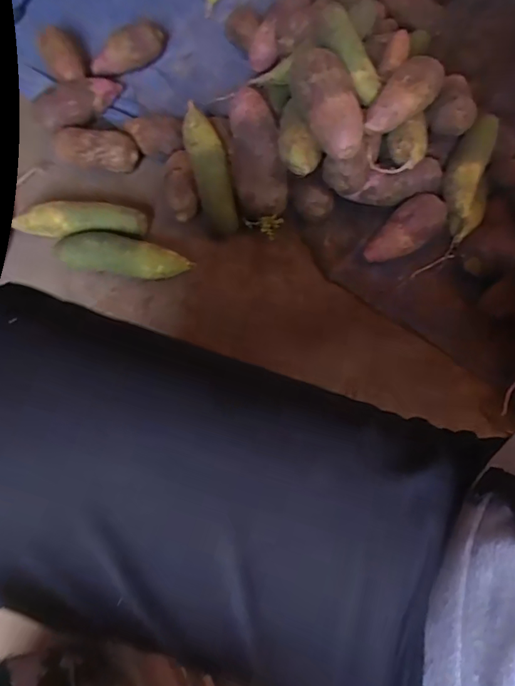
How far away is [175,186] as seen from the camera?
764 millimetres

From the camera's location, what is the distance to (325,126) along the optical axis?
656mm

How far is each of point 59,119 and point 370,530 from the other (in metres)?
0.849

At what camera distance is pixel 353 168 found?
0.704 meters

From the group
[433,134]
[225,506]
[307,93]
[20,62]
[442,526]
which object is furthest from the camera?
[20,62]

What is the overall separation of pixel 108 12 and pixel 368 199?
29.21 inches

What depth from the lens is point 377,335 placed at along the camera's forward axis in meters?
0.722

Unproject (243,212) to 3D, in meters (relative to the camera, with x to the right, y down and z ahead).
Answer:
(-0.022, -0.206, 0.770)

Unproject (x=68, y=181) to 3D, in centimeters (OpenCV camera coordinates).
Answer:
(-32.2, -27.6, 83.4)

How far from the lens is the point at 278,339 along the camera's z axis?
2.341ft

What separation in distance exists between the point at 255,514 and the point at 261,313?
20.94 inches

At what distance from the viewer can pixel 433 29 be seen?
0.988 m

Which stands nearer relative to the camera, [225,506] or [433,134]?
[225,506]

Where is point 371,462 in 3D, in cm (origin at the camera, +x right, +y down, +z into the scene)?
(5.9, 6.2, 25.3)

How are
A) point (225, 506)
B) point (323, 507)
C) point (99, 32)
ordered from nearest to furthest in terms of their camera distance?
1. point (225, 506)
2. point (323, 507)
3. point (99, 32)

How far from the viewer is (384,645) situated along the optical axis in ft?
0.817

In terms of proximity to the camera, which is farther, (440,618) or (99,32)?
(99,32)

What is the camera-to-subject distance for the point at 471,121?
0.753m

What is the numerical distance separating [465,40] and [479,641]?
1167 millimetres

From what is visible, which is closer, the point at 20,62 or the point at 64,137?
the point at 64,137

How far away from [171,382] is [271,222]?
595 millimetres

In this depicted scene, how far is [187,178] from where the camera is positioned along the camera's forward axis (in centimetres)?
76.3

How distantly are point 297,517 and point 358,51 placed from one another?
2.409ft
